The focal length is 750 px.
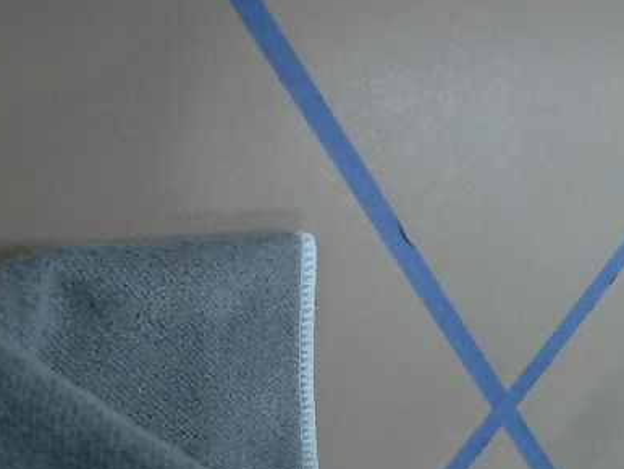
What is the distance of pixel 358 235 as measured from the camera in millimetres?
281

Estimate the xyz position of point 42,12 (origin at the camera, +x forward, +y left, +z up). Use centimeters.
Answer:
(21.3, 7.8, 6.5)

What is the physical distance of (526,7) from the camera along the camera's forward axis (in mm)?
313

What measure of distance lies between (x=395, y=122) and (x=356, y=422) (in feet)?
0.380

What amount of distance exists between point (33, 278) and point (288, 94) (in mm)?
107

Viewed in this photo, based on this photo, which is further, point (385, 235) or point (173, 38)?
point (385, 235)

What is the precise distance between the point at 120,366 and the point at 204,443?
1.62 inches

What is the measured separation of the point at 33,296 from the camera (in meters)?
0.204

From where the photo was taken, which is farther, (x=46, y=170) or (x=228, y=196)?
(x=228, y=196)

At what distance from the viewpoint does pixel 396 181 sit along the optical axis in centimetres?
28.8

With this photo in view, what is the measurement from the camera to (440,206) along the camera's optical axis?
301mm

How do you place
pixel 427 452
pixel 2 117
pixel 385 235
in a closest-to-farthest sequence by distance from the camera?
pixel 2 117 < pixel 385 235 < pixel 427 452

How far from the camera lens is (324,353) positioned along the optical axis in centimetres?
27.9

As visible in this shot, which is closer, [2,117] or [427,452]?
[2,117]

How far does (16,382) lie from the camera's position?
0.624ft

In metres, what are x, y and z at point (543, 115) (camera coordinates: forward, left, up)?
(0.325, -0.099, 0.051)

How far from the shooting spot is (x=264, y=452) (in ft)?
0.840

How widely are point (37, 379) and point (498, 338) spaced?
0.202 m

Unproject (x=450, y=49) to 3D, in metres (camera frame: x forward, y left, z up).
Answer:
(0.295, -0.054, 0.072)

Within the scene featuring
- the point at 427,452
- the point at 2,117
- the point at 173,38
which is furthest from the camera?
the point at 427,452

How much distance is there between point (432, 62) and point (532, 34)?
0.055 meters

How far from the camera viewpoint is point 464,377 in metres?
0.317

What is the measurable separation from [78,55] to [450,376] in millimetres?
193
